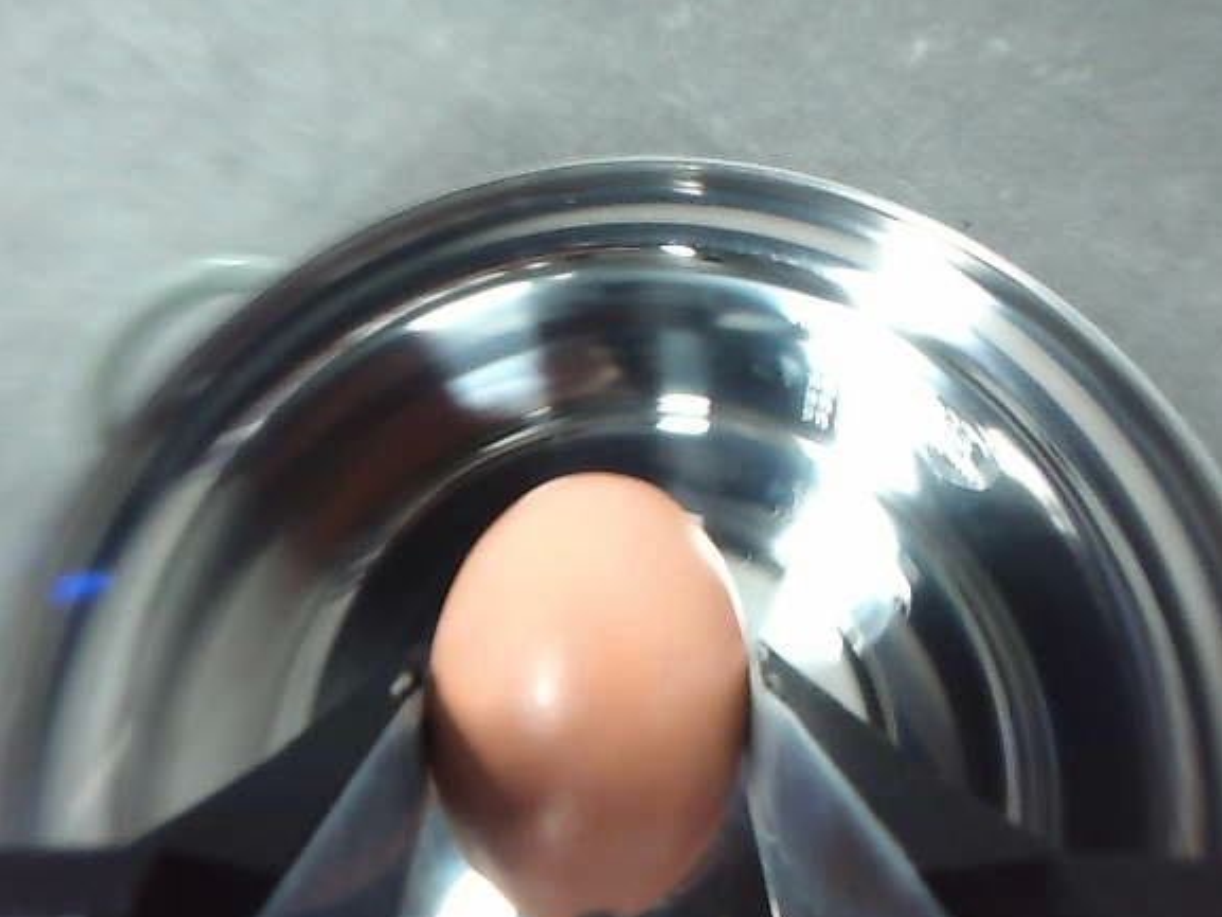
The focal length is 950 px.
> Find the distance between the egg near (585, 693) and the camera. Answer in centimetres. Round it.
From where the picture was taken, the egg near (585, 693) is about 11 centimetres away.
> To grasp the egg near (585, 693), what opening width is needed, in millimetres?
The estimated width of the egg near (585, 693) is 39 millimetres.
